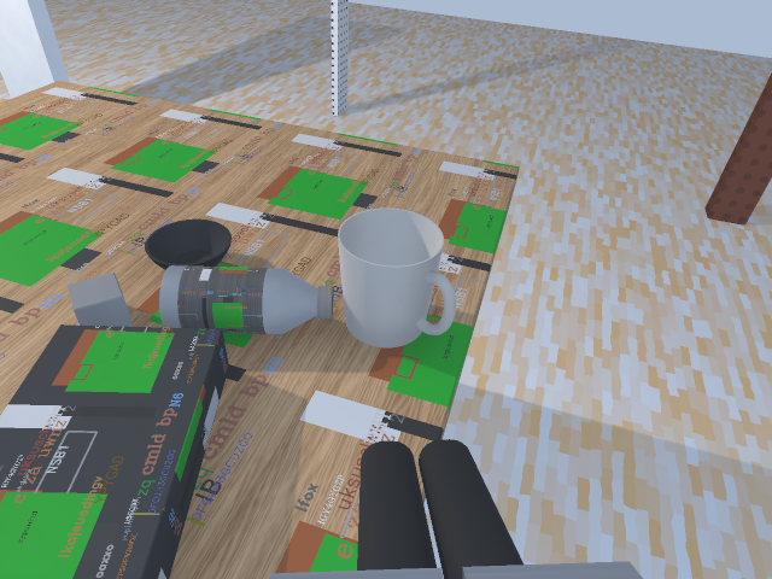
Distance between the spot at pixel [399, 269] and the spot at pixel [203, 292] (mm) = 168
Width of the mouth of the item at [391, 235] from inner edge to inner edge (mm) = 87
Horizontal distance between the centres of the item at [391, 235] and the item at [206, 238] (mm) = 214
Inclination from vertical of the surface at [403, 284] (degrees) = 4
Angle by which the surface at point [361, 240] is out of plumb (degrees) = 4
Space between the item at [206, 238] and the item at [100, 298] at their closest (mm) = 38
